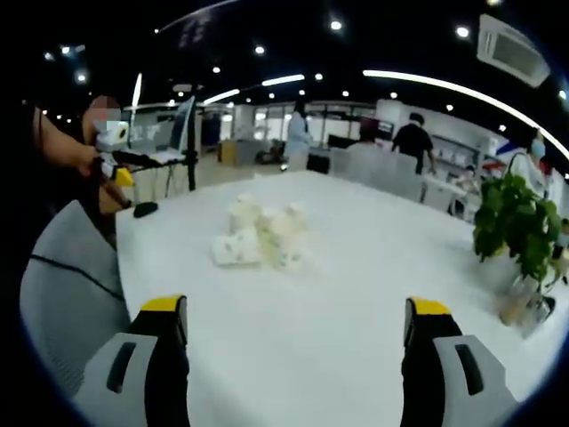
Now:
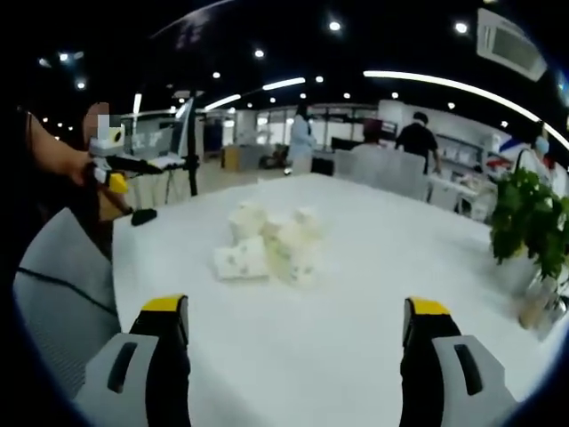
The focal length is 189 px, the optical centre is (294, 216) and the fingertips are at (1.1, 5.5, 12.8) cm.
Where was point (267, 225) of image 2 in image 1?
[261, 218]
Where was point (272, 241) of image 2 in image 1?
[264, 232]
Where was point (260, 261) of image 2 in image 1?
[253, 249]
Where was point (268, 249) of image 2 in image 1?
[261, 239]
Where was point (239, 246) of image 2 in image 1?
[236, 235]
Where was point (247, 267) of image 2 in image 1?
[242, 254]
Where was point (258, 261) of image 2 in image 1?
[252, 250]
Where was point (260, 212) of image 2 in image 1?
[255, 206]
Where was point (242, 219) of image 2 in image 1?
[239, 211]
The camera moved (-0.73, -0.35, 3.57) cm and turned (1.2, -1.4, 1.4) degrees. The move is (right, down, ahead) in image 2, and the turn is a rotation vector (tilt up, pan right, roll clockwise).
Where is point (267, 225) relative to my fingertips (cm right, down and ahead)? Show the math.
Same point in image 1: (261, 218)
Lens distortion: small
Corrected for the turn = (261, 218) rotated by (-1.2, 1.4, -1.4) degrees = (266, 223)
Shift in y = 223 - 225 = -2 px, too small to triangulate
Depth: about 32.8 cm
Right of the camera: about -4.8 cm
Down from the camera: about 1.7 cm
Offset = (right, down, depth) - fingertips = (-4.8, 1.7, 32.8) - (1.1, 5.5, 12.8) = (-5.9, -3.8, 20.0) cm
If I closed now, would that point be between the fingertips? no
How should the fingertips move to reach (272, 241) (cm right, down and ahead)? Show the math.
Same point in image 1: (264, 232)
Lens distortion: small
Corrected for the turn = (264, 232) rotated by (-1.2, 1.4, -1.4) degrees = (269, 237)
Shift in y = 237 - 241 = -4 px, too small to triangulate
Depth: about 32.8 cm
Right of the camera: about -3.8 cm
Down from the camera: about 4.5 cm
Offset = (right, down, depth) - fingertips = (-3.8, 4.5, 32.8) - (1.1, 5.5, 12.8) = (-4.9, -1.0, 20.0) cm
If I closed now, would that point be between the fingertips? no
